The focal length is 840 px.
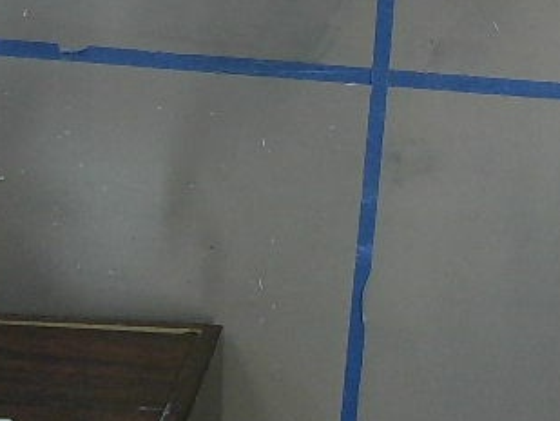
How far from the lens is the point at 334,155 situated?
1.647 ft

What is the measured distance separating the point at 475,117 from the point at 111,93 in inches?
8.55

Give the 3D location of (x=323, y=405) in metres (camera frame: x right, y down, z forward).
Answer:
(0.027, 0.120, 0.527)

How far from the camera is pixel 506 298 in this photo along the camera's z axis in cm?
51.0

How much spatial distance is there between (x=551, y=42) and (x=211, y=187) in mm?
220

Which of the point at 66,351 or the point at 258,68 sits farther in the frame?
the point at 258,68

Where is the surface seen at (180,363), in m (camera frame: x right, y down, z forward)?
(-0.052, 0.080, 0.452)

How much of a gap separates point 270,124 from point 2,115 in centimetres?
16.0

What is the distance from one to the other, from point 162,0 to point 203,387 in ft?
0.772

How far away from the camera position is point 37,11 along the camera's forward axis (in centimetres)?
49.8

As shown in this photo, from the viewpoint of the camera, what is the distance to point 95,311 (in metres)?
0.526

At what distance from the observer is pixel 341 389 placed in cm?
52.5

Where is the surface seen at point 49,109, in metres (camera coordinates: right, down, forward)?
(-0.137, -0.060, 0.507)

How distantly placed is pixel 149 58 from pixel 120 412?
0.698 ft

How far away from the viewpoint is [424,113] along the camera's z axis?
0.495 meters

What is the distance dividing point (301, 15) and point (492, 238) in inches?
6.92

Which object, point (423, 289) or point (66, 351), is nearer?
point (66, 351)

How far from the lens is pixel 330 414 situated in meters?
0.528

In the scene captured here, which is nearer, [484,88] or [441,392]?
[484,88]

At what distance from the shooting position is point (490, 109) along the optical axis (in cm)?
49.2

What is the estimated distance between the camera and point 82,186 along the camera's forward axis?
51.4 centimetres
